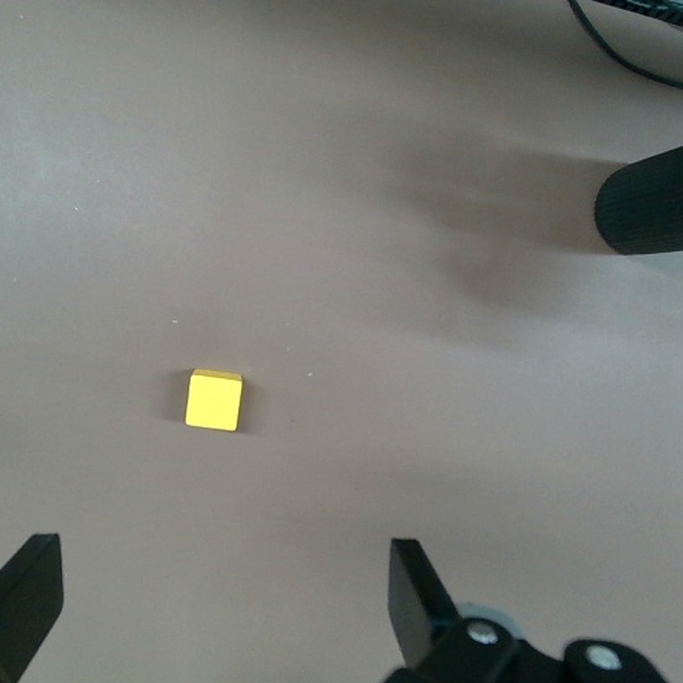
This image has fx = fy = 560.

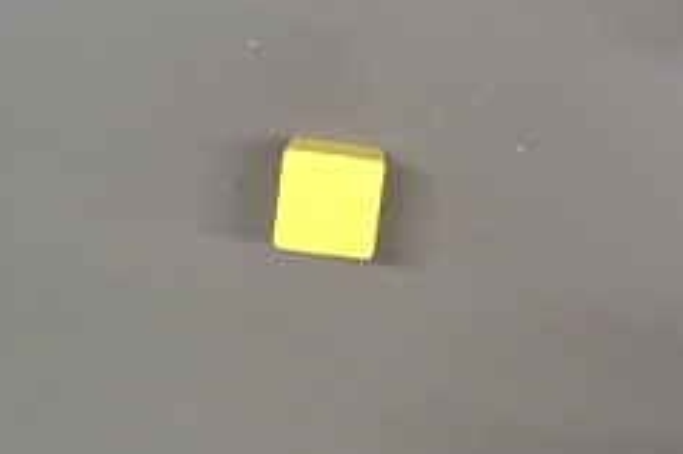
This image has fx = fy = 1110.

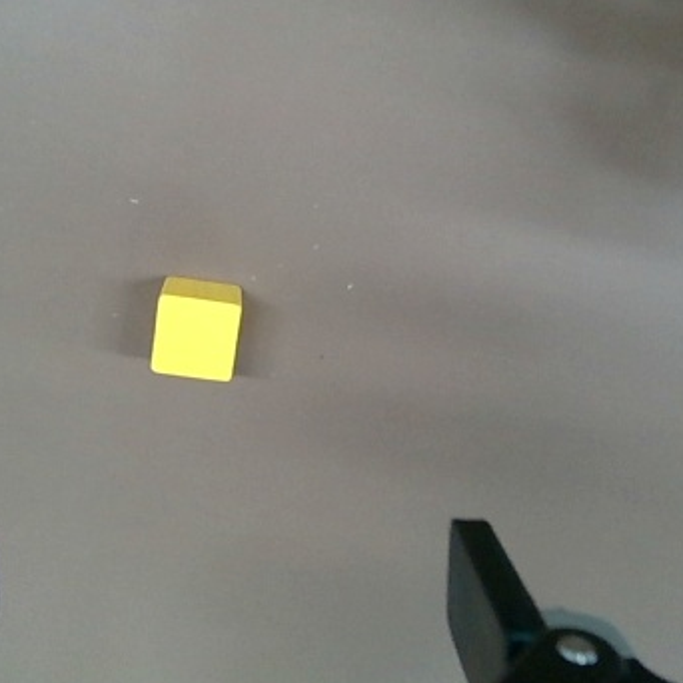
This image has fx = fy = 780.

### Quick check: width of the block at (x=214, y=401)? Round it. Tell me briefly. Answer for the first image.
Close to 5 cm.

